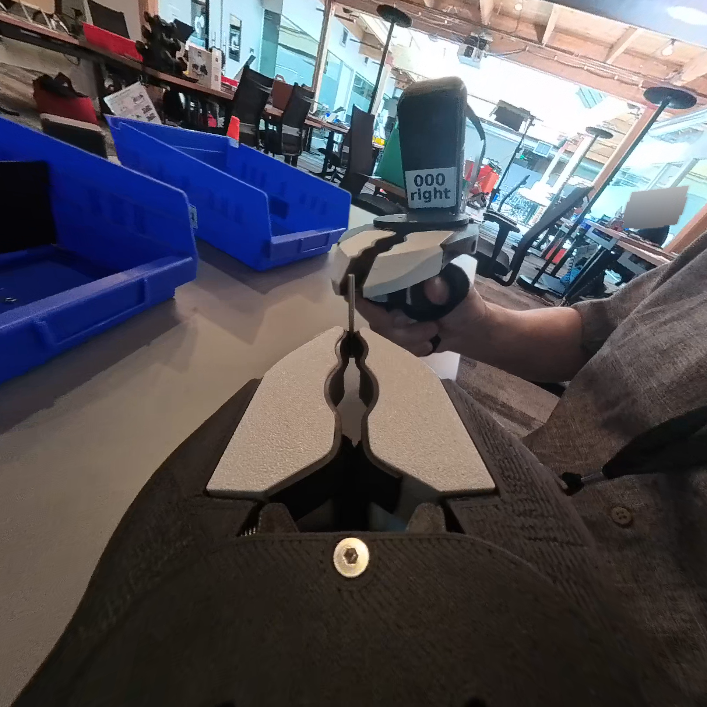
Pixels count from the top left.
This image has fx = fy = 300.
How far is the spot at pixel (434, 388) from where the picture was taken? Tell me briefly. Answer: Looking through the camera, the spot at pixel (434, 388) is about 9.1 cm away.
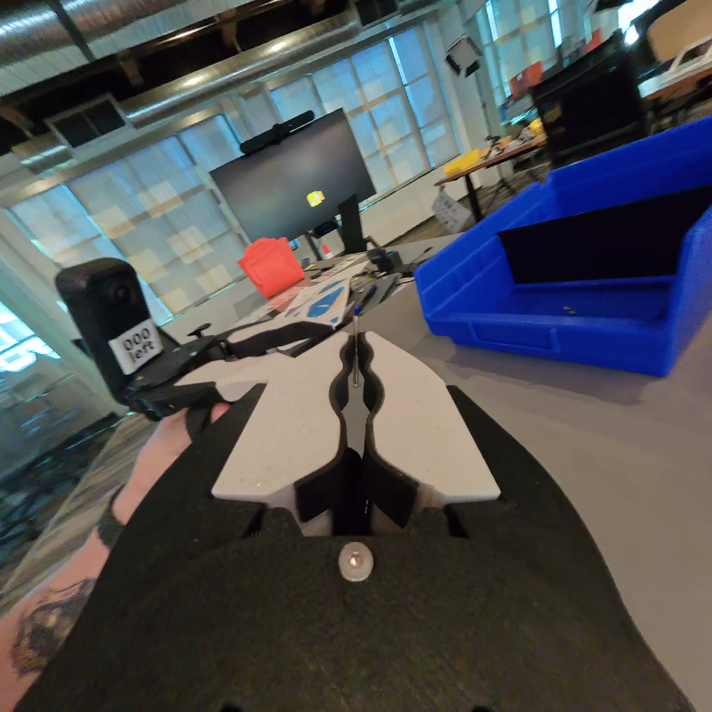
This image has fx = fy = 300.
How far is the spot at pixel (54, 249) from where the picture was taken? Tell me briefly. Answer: Looking through the camera, the spot at pixel (54, 249) is about 383.9 cm away.
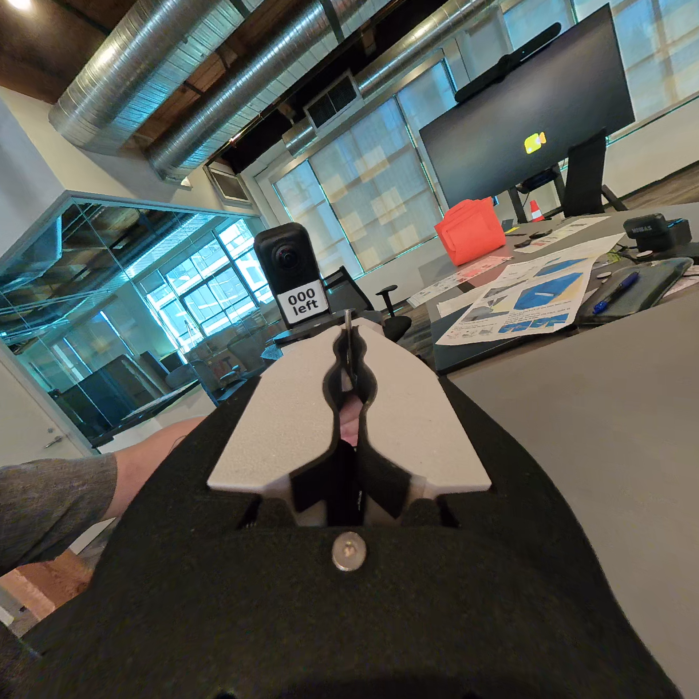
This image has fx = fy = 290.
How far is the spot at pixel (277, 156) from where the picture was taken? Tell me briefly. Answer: Looking through the camera, the spot at pixel (277, 156) is about 443.0 cm away.
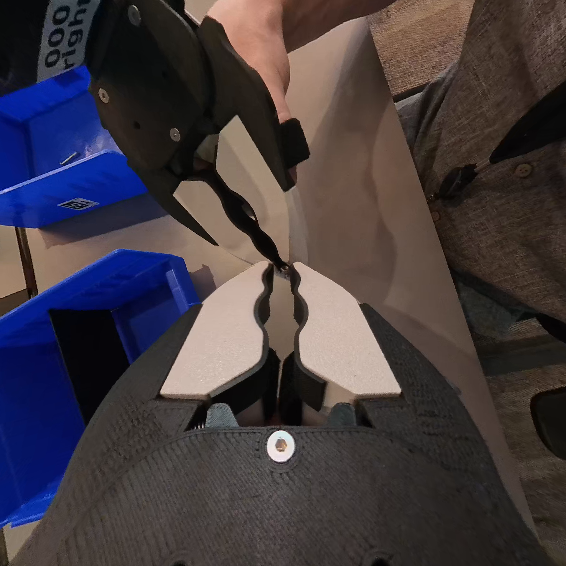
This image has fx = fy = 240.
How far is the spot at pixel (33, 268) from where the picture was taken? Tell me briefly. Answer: Looking through the camera, the spot at pixel (33, 268) is about 38.9 cm away.
